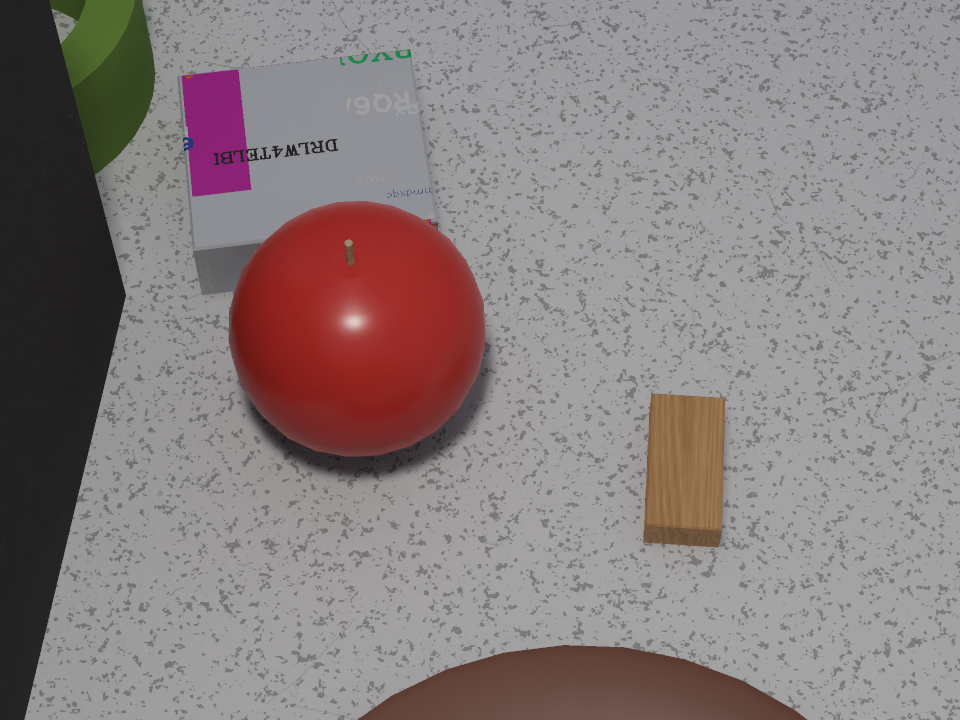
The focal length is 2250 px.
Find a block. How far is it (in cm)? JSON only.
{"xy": [684, 470], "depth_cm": 70.7}
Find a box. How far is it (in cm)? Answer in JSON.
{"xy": [296, 150], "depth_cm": 75.6}
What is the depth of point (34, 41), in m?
0.621
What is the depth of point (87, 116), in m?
0.761
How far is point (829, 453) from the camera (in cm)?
72.4
